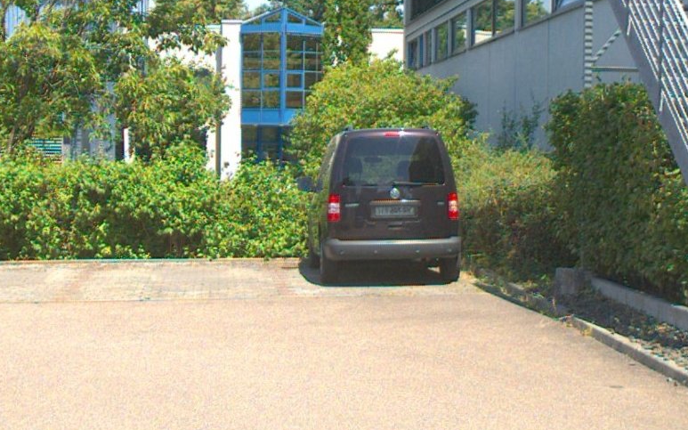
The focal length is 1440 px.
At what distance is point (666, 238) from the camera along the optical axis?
12.7 metres

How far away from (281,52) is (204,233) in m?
47.4

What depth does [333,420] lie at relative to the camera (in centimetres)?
899

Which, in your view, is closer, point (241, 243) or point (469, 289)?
point (469, 289)

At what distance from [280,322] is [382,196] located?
12.2 ft

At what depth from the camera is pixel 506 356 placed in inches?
459

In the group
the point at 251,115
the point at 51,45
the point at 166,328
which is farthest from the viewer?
the point at 251,115

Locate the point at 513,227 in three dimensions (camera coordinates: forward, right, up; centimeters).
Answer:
(1767, 208, -14)

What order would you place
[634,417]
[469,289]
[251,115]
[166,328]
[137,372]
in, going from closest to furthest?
[634,417]
[137,372]
[166,328]
[469,289]
[251,115]

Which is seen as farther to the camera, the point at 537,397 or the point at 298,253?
the point at 298,253

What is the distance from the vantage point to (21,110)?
2210cm

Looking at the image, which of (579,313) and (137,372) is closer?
(137,372)

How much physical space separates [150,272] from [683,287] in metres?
7.99

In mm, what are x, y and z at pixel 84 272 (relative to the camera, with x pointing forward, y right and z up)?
(19519, -3536, -753)

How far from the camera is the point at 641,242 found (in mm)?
13217

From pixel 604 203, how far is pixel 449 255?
3.44 meters

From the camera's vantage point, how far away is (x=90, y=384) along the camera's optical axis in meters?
10.5

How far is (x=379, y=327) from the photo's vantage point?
13.6m

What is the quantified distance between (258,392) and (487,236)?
9114 mm

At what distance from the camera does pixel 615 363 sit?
11.2 metres

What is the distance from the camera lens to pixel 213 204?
21582 millimetres

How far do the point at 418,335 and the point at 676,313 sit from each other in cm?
226

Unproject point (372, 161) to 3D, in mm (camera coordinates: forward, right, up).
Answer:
(17379, 344, 613)
